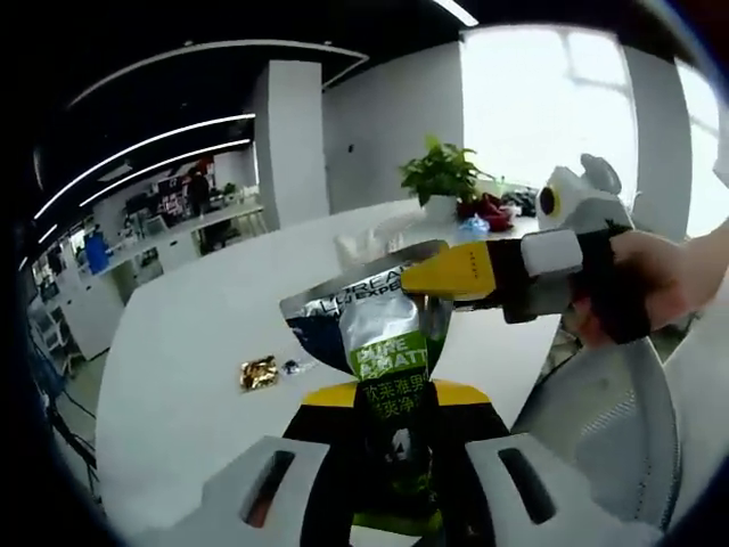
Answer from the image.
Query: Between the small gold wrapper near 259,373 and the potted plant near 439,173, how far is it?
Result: 94.9 cm
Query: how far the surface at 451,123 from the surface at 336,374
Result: 251.2 cm
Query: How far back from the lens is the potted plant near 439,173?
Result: 93.1 cm
